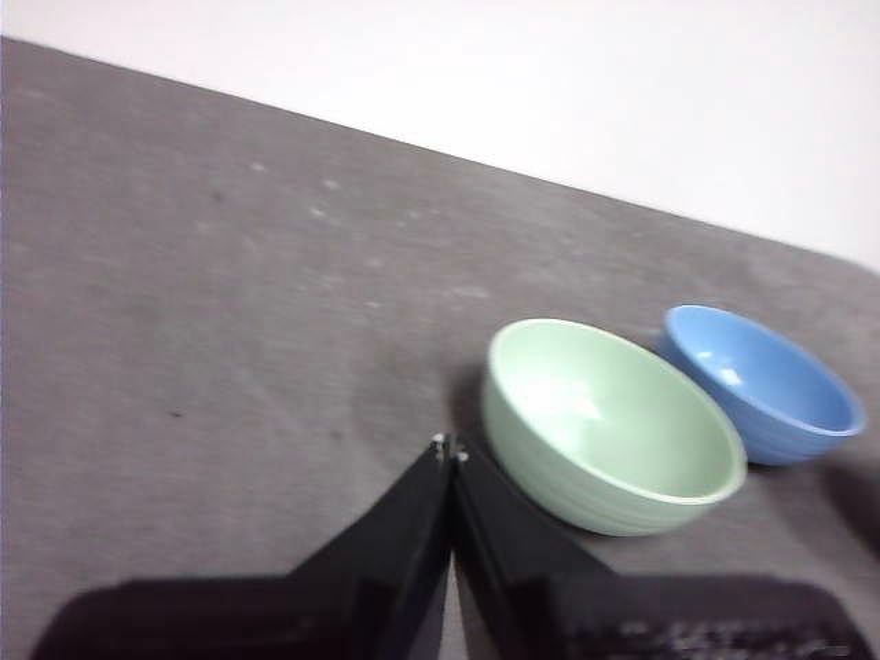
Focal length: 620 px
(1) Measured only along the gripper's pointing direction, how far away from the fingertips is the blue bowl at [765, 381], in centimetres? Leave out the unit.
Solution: 31.8
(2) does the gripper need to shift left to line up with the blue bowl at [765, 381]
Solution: no
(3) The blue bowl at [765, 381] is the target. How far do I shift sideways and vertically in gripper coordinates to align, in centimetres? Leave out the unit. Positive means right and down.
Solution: (23.9, 13.1)
